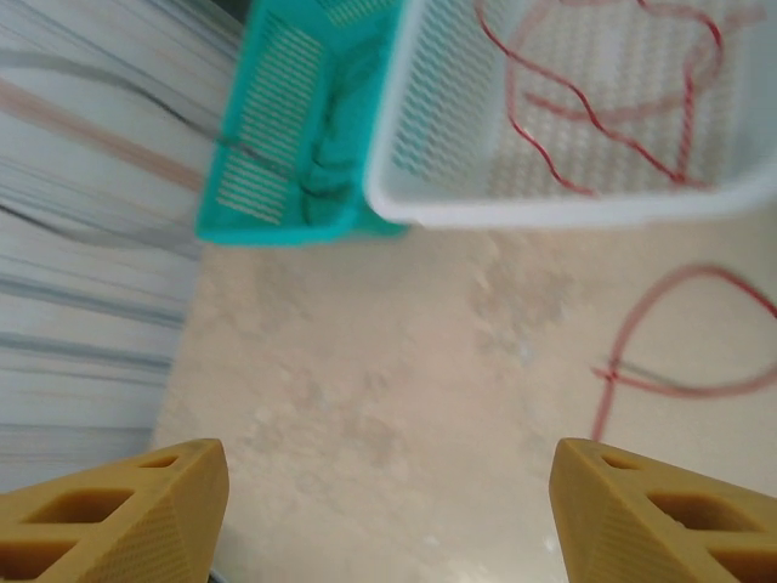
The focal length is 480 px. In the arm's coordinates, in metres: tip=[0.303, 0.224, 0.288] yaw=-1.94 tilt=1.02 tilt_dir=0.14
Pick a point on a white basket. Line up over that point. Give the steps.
White basket: at (449, 164)
Where the gripper would land: (667, 469)
Offset right in the image ≈ -0.113 m
Offset up in the image ≈ 0.245 m
Image right, in the arm's axes = (cos(yaw), sin(yaw)) = (cos(-1.94), sin(-1.94)) = (-0.361, -0.933)
Image up, in the arm's axes = (-sin(yaw), cos(yaw)) = (0.933, -0.361)
Move = offset right * image right + offset up * image up = -0.113 * (-0.361, -0.933) + 0.245 * (0.933, -0.361) = (0.269, 0.017) m
New position = tip + move = (0.303, 0.224) + (0.269, 0.017) = (0.572, 0.241) m
Distance to move = sqrt(0.269^2 + 0.017^2) = 0.270 m
Lined up already (within 0.02 m)? 0.270 >= 0.02, so no
